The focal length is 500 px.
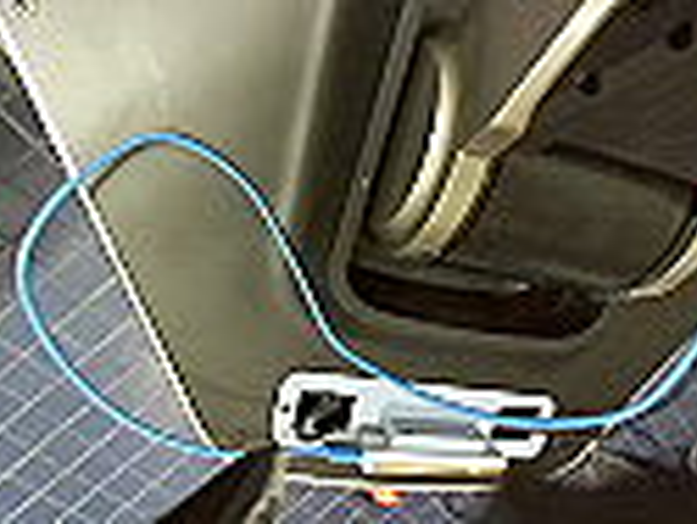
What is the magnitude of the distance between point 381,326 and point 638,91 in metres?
0.181

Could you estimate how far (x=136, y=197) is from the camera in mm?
279

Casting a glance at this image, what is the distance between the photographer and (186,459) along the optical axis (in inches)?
27.64

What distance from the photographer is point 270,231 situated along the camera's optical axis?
0.300 metres

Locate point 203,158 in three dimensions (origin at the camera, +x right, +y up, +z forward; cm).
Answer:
(-8.2, 5.8, 28.4)

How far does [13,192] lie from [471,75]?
1.718 feet

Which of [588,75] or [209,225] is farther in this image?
[209,225]

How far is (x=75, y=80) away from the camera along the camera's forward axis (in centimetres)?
26.1

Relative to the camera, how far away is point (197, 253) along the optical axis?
294 mm

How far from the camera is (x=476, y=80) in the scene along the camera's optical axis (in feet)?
0.713

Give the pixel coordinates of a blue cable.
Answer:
(52, 203)

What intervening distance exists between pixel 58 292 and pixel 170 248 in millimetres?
384

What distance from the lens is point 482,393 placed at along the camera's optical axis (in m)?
0.368

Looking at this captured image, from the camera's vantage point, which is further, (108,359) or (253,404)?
(108,359)

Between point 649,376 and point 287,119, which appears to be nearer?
point 287,119

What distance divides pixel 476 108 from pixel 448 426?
0.226 m

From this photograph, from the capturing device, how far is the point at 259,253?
30.2cm

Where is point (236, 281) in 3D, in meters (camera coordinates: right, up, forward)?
(-0.067, -0.012, 0.303)
